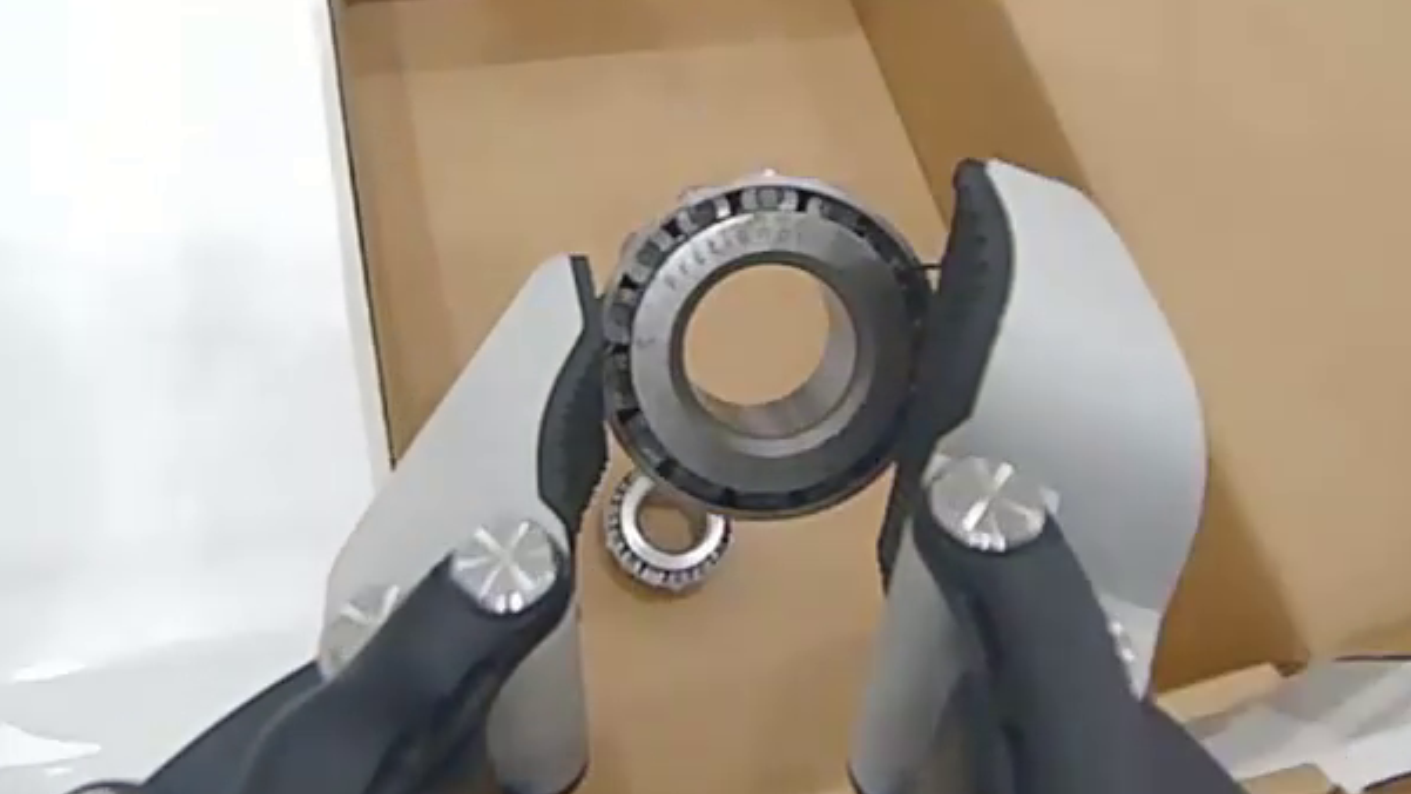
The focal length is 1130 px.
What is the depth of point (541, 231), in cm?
37.7
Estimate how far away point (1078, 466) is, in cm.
9.5
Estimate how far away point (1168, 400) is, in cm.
9.8
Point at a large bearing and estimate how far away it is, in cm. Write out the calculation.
Pixel: (801, 449)
Endpoints: (725, 511), (791, 179)
Size in the image = sqrt((791 - 725)^2 + (511 - 179)^2) = 338 px
True size ≈ 3.9 cm
Distance = focal length * true size / size in the image = 1130 * 3.9 / 338 = 13.0 cm
